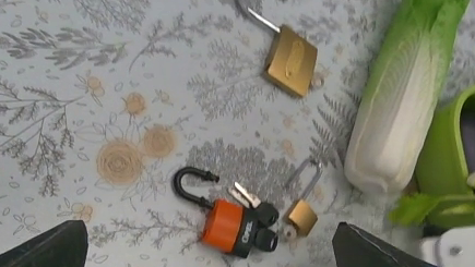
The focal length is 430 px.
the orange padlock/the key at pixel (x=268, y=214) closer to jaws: orange padlock
